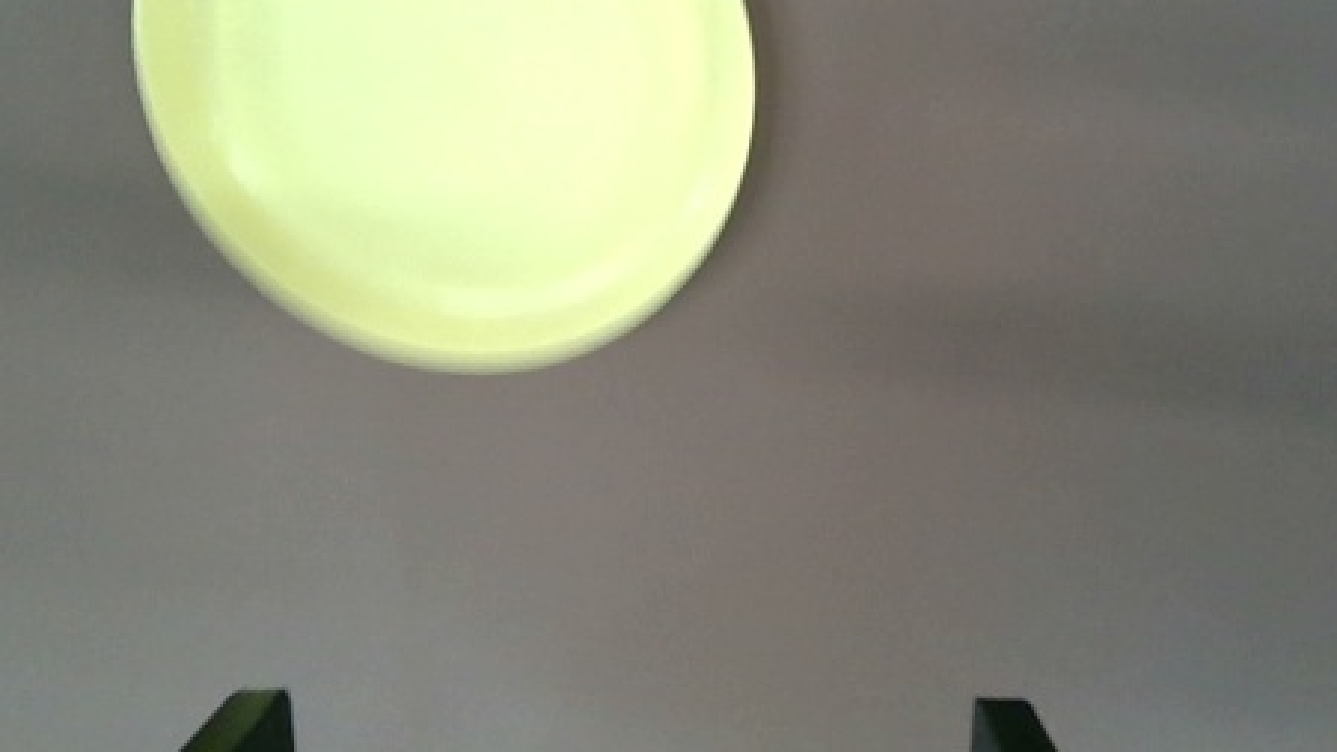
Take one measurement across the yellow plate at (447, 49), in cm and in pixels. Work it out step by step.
Physical span ≈ 18.4 cm
Edge pixels: (138, 54), (750, 54)
Span in pixels = 750 - 138 = 612 px
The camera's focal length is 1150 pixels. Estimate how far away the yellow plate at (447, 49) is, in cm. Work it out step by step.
Depth = focal length * physical span / span in pixels = 1150 * 18.4 / 612 = 34.6 cm
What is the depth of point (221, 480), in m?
0.430
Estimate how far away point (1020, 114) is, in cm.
34.8
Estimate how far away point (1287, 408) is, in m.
0.384
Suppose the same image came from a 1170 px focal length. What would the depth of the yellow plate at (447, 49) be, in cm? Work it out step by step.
Depth = focal length * physical span / span in pixels = 1170 * 18.4 / 612 = 35.2 cm
